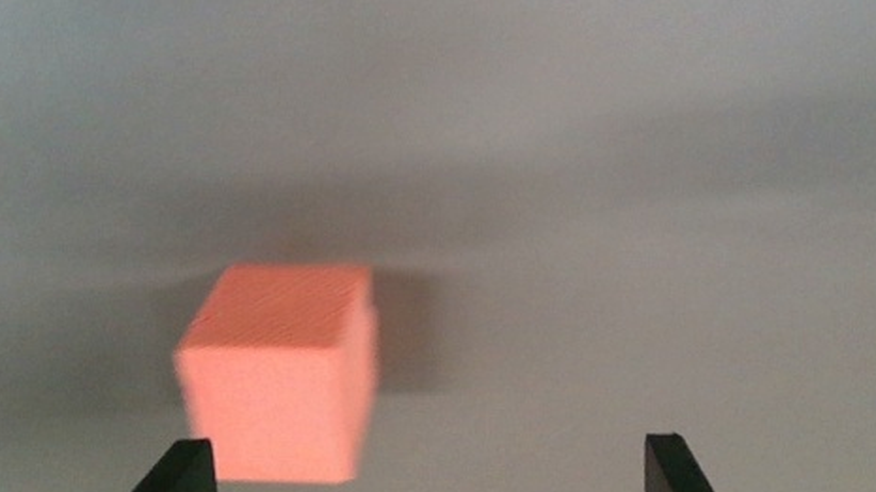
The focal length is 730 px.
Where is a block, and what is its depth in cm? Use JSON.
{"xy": [275, 357], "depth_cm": 26.1}
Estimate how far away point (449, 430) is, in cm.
35.8
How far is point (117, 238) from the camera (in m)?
0.319
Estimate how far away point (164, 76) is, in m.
0.288
